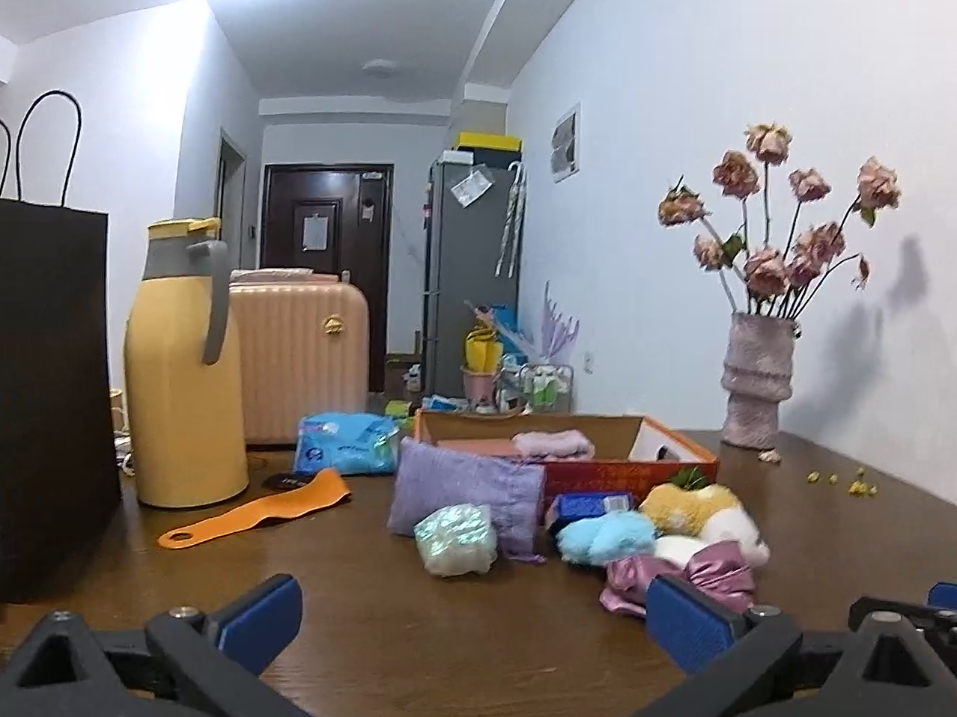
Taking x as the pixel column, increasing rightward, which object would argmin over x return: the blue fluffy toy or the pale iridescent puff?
The pale iridescent puff

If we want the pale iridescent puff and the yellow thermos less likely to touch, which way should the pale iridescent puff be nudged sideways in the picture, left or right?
Right

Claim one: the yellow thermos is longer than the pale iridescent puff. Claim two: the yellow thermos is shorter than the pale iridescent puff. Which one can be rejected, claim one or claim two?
Claim two

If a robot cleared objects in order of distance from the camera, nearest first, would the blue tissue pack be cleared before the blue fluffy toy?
No

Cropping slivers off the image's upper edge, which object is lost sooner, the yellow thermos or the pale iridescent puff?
The yellow thermos

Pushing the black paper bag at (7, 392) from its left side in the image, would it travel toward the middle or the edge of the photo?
The middle

